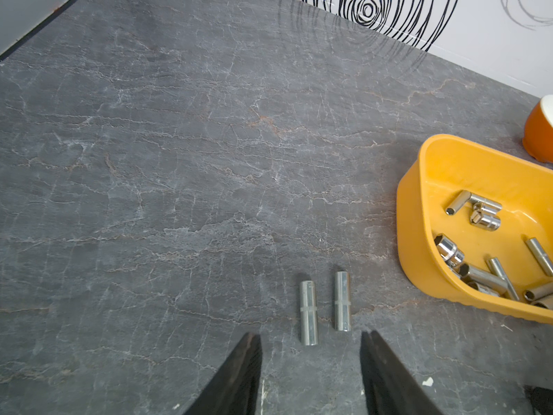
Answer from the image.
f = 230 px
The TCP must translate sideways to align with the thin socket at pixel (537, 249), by 28.8 cm right.
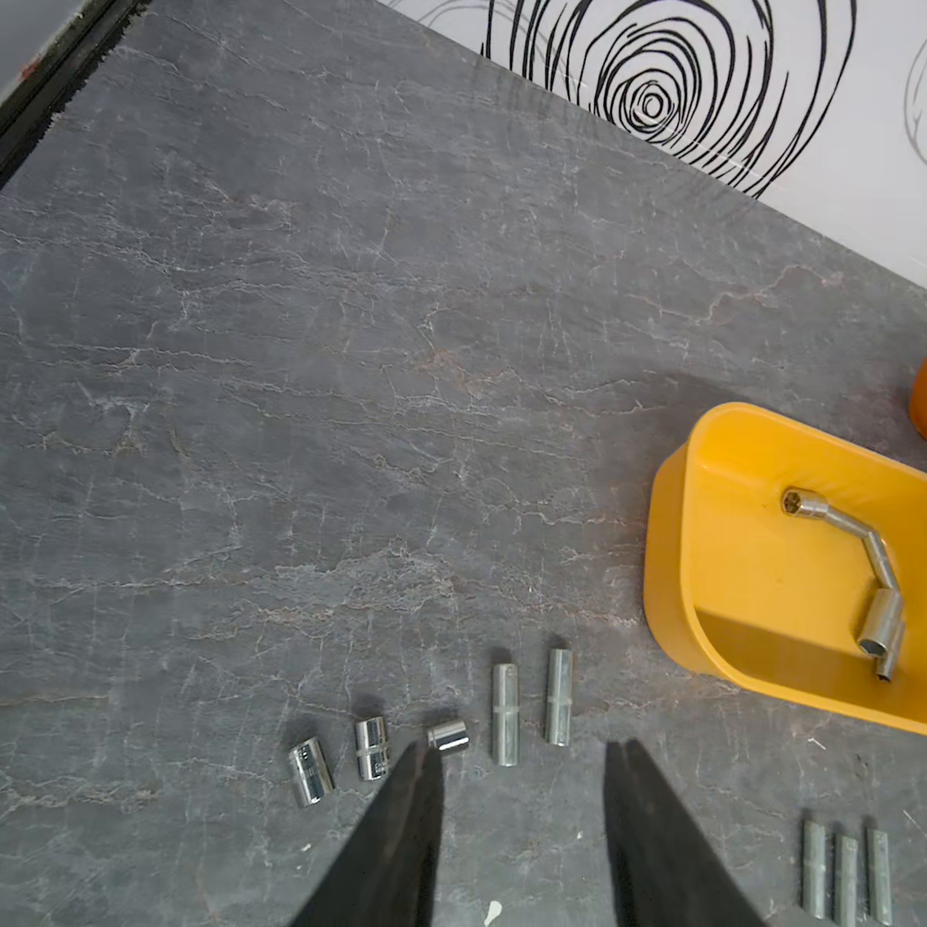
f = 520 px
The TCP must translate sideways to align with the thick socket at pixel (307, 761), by 10.1 cm left.
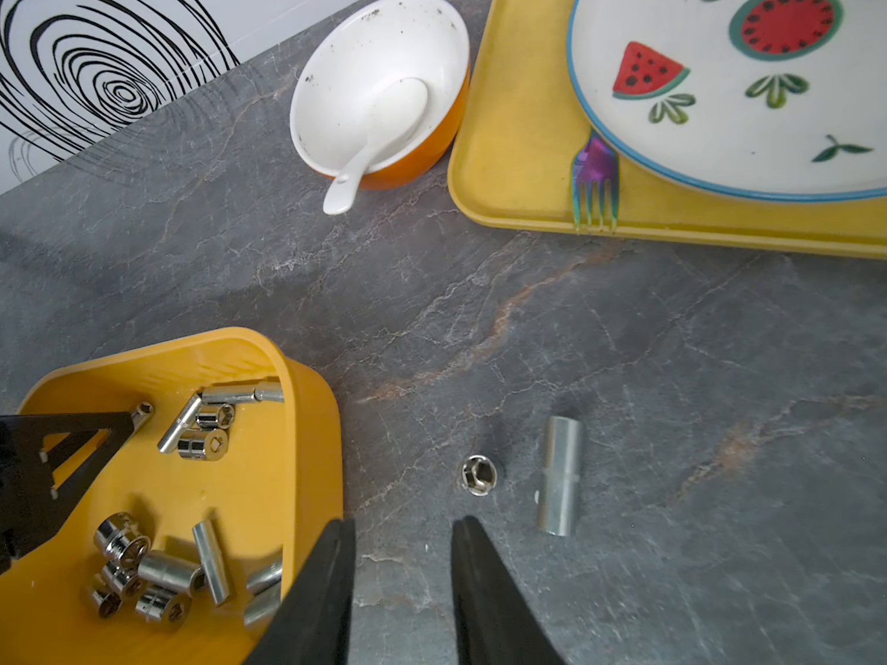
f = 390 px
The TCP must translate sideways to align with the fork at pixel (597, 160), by 10.7 cm right.
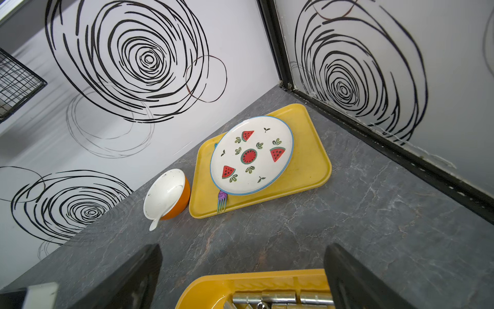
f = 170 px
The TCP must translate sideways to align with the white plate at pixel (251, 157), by 1.9 cm right.
